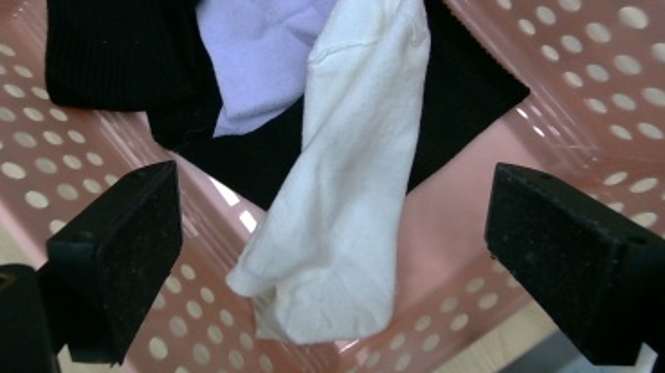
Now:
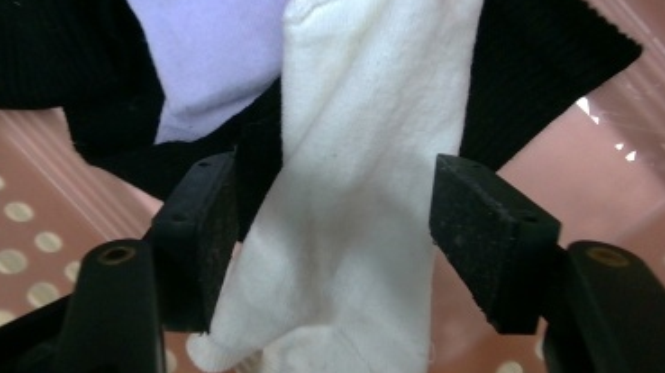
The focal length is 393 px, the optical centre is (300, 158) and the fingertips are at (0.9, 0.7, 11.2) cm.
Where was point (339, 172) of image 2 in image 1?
[339, 155]
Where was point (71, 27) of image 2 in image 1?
[168, 58]
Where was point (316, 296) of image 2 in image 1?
[318, 242]
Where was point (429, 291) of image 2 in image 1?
[396, 243]
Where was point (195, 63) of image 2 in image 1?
[246, 85]
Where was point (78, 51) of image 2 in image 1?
[170, 73]
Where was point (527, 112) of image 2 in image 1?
[461, 127]
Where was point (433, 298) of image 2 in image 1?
[398, 249]
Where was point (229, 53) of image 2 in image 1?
[269, 79]
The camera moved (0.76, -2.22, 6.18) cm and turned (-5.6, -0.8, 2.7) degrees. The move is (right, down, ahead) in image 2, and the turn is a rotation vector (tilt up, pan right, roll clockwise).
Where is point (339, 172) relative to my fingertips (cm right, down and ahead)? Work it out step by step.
Same point in image 1: (339, 155)
Lens distortion: small
With the camera's turn undone = (339, 155) rotated by (5.6, 0.8, -2.7) degrees = (344, 114)
Disparity in y = 114 - 172 = -58 px
Pixels from centre = 114 - 158 = -44 px
Depth = (focal length · move down - pixels from centre · move ahead) / disparity = (393 · (-2.22) - (-44) · 6.18) / (-58) = (-872.46 - (-271.92)) / (-58) = -600.54 / (-58) = 10.4 cm
Right of the camera = (x - centre x) · depth / focal length = (339 - 300) · 10.4 / 393 = 1.0 cm
Down from the camera = (y - centre y) · depth / focal length = (172 - 158) · 10.4 / 393 = 0.4 cm
From the fingertips = (right, down, depth) - fingertips = (1.0, 0.4, 10.4) - (0.9, 0.7, 11.2) = (0.1, -0.3, -0.8) cm
Would closing now pinch that exact spot? yes
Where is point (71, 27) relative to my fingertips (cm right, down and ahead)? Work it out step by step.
Same point in image 1: (168, 58)
Lens distortion: small
With the camera's turn undone = (168, 58) rotated by (5.6, 0.8, -2.7) degrees = (165, 23)
Disparity in x = 165 - 71 = 94 px
Pixels from centre = 165 - 300 = -135 px
Depth = (focal length · move right - pixels from centre · move ahead) / disparity = (393 · 0.76 - (-135) · 6.18) / 94 = (298.68 - (-834.3)) / 94 = 1132.98 / 94 = 12.1 cm
Right of the camera = (x - centre x) · depth / focal length = (71 - 300) · 12.1 / 393 = -7.1 cm
Down from the camera = (y - centre y) · depth / focal length = (27 - 158) · 12.1 / 393 = -4.0 cm
From the fingertips = (right, down, depth) - fingertips = (-7.1, -4.0, 12.1) - (0.9, 0.7, 11.2) = (-8.0, -4.7, 0.9) cm
Would closing now pinch that exact spot? no
